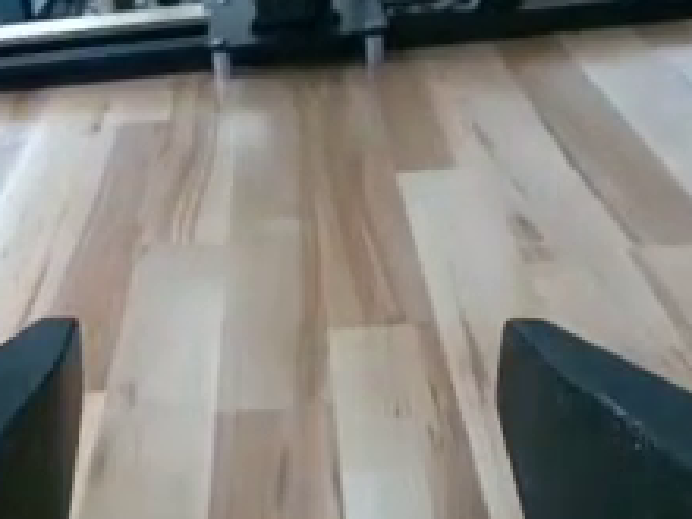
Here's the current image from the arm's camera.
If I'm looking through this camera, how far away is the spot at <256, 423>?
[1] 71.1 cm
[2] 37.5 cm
[2] 37.5 cm

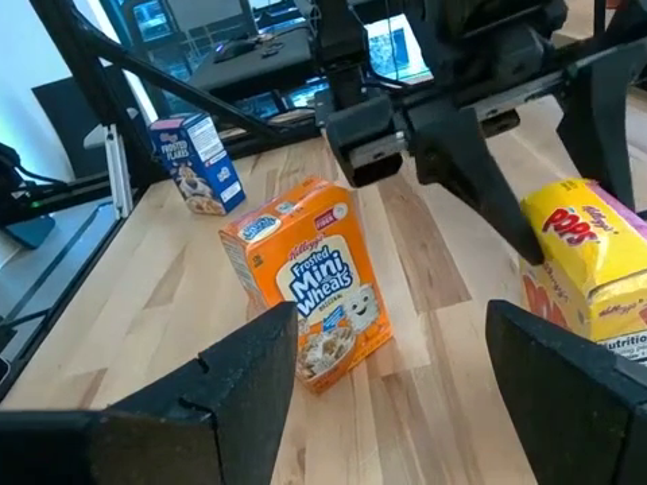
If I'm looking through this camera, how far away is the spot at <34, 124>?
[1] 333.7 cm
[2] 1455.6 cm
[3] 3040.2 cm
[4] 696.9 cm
[1] 333.7 cm

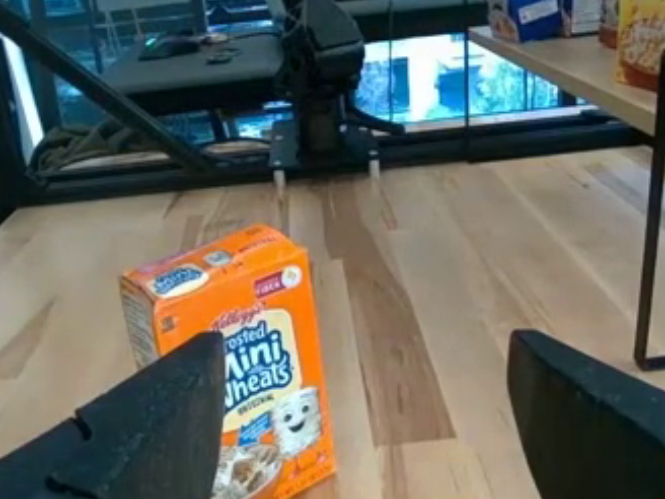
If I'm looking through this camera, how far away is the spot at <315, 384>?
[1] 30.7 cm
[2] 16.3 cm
[1] 30.7 cm

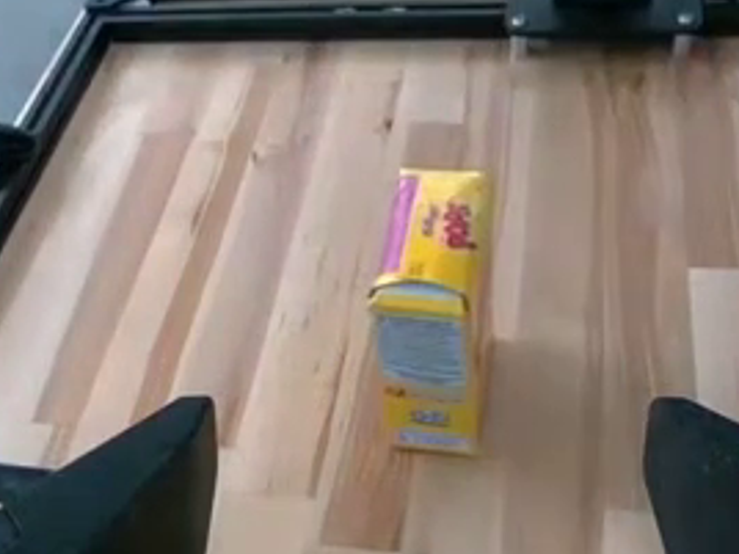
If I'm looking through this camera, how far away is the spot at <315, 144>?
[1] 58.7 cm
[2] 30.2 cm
[1] 58.7 cm

